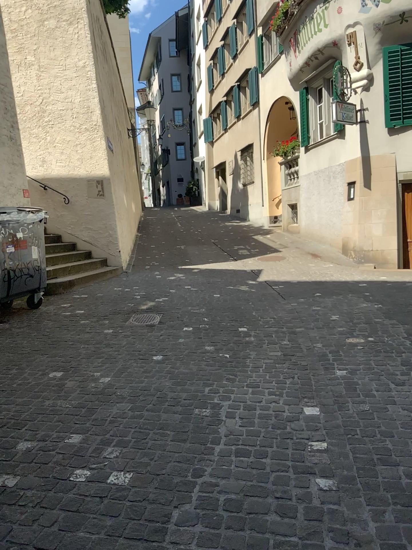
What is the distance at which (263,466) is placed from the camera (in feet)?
7.50

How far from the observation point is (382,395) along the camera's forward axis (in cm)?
301

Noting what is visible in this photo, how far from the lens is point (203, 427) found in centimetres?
269

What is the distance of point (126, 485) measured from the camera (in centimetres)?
216

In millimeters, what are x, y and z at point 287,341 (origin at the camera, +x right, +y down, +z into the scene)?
(771, 651, 4383)

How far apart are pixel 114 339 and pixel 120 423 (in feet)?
5.99

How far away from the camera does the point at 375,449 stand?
2.40 meters

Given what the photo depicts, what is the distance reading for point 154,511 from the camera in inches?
77.9

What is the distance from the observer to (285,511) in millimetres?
1956

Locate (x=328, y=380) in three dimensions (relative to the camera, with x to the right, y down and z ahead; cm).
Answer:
(89, 78, 335)

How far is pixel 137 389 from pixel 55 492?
118 centimetres

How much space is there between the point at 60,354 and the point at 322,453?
8.45 ft

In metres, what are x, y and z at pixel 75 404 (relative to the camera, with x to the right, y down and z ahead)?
(-0.88, 0.87, 3.05)

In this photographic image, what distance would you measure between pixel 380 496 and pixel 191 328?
3.09m

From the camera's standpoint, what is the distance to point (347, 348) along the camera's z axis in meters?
4.06

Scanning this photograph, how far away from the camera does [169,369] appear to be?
3672mm

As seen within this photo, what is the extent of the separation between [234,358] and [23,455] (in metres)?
1.92
